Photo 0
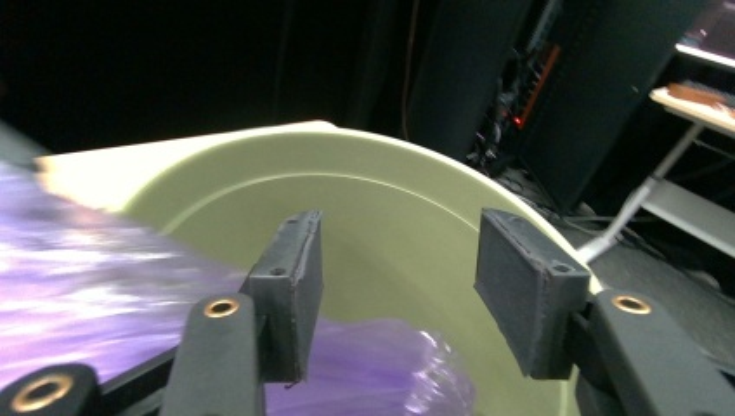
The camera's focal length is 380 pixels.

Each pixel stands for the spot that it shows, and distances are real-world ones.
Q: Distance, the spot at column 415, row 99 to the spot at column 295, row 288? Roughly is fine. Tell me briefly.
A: Looks like 1.66 m.
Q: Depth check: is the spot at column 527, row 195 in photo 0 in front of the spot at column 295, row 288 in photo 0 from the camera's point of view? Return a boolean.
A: False
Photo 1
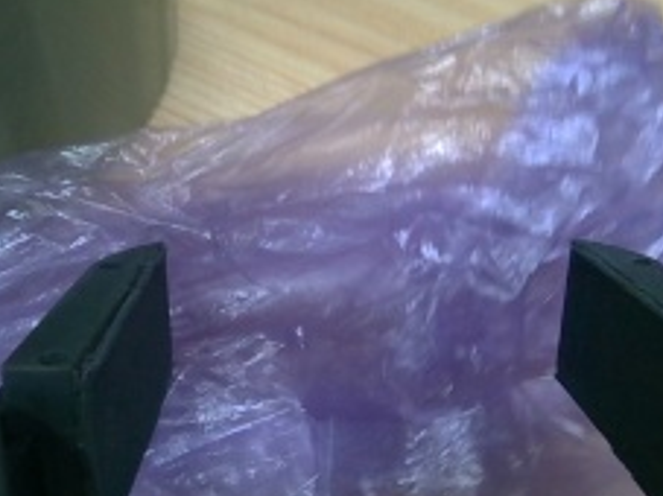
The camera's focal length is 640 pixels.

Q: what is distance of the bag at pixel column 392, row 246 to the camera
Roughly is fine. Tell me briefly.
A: Its depth is about 0.12 m.
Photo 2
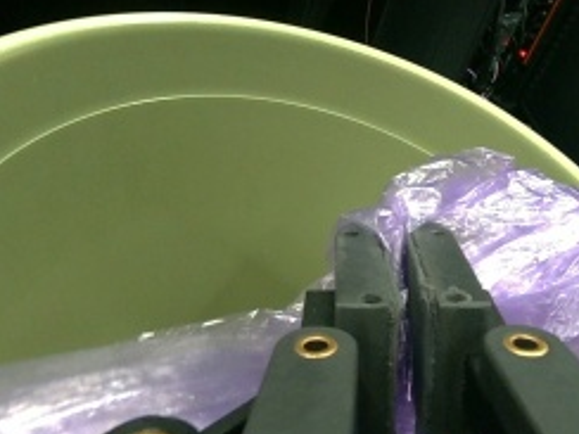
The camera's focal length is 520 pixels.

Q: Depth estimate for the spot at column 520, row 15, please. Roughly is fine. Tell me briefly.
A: 1.76 m or so.
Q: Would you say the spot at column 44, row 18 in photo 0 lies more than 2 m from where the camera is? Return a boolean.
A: False
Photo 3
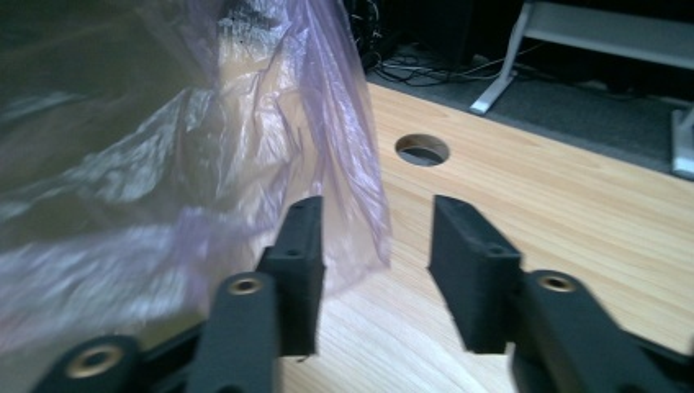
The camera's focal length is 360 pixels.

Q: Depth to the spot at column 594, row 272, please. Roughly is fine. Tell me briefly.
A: I'd say 0.23 m.
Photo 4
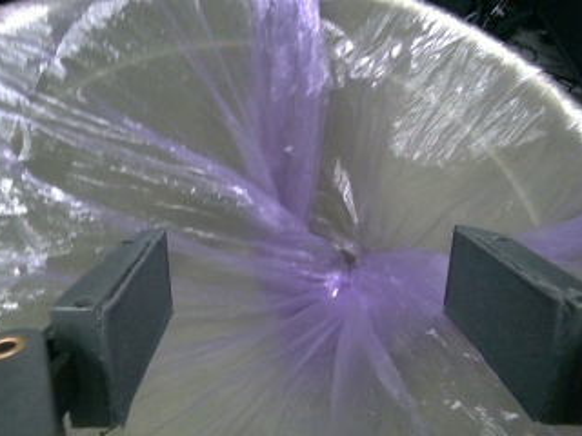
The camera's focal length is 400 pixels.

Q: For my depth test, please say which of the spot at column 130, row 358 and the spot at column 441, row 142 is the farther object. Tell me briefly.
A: Probably the spot at column 441, row 142.
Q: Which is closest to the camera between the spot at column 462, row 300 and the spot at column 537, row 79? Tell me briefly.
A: I'd say the spot at column 462, row 300.
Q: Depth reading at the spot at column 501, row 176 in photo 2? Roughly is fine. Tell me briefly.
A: Somewhere near 0.14 m.
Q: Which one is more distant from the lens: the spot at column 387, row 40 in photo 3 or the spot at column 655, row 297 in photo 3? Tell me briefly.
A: the spot at column 387, row 40 in photo 3
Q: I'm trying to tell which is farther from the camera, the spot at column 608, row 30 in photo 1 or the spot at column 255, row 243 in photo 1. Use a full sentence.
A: The more distant is the spot at column 608, row 30 in photo 1.
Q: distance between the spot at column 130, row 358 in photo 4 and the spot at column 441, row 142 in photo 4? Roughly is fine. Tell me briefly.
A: It's about 0.16 m.
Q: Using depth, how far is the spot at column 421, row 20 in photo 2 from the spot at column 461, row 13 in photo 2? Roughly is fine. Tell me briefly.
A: It comes to 0.12 m.
